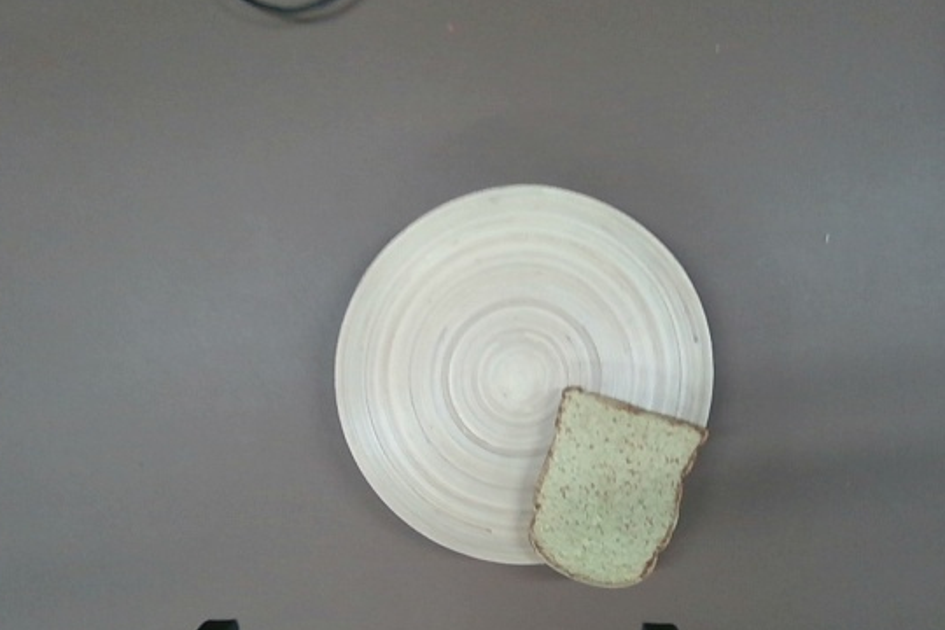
breadth of the toast (centimetres):
11.1
sensor-to-plate distance (centimetres):
57.2
